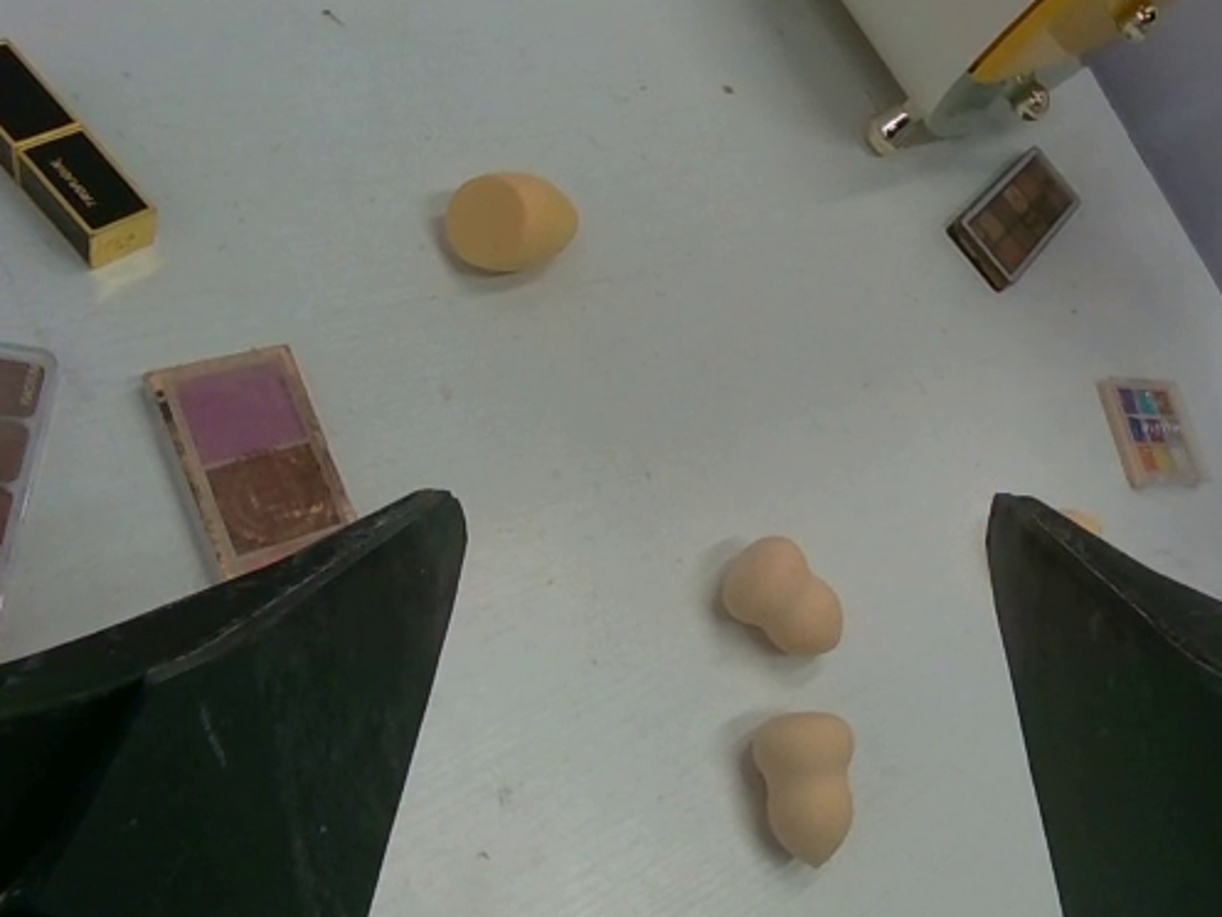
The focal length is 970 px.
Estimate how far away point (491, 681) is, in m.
0.346
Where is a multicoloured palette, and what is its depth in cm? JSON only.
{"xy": [1151, 430], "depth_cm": 62.0}
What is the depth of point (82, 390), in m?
0.311
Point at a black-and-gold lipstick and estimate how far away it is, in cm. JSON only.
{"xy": [65, 181], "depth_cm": 31.2}
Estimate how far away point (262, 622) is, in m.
0.093
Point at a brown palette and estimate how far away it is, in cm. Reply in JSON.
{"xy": [1013, 218], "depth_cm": 62.2}
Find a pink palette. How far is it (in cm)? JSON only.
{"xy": [250, 454], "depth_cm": 32.7}
